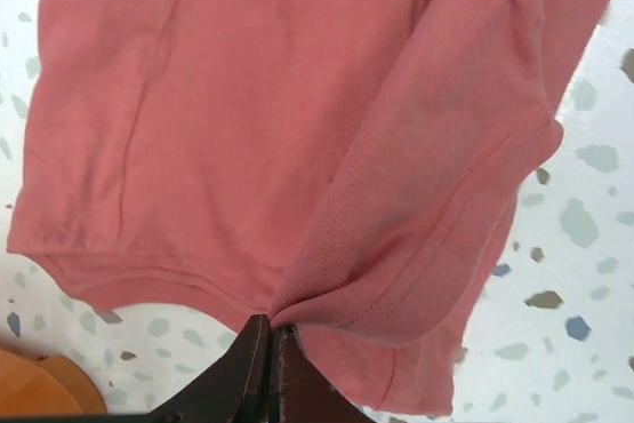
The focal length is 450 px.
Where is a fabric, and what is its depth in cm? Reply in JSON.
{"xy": [306, 150], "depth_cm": 24.0}
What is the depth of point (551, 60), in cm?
19.9
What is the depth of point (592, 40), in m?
0.214
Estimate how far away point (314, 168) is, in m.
0.242
